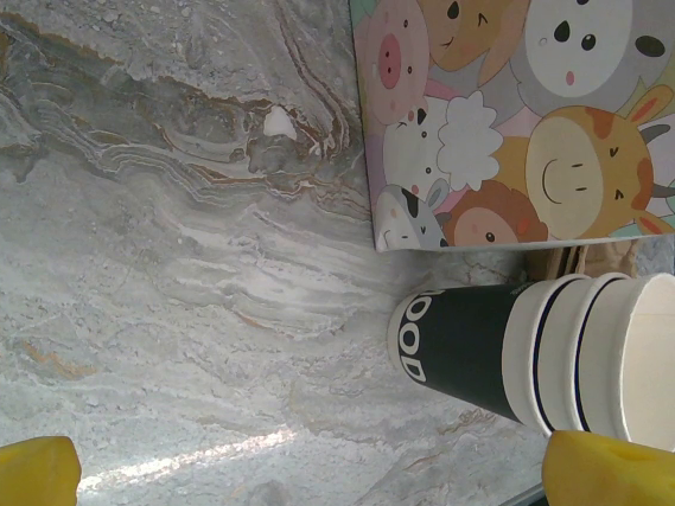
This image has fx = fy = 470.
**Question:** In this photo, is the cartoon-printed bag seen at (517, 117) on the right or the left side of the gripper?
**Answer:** Right.

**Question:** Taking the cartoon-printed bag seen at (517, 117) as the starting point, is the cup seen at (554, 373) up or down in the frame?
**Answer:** Down.

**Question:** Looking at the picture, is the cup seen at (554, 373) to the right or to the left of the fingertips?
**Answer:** Right.

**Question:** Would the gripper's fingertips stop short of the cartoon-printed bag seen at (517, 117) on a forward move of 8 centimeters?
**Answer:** Yes.

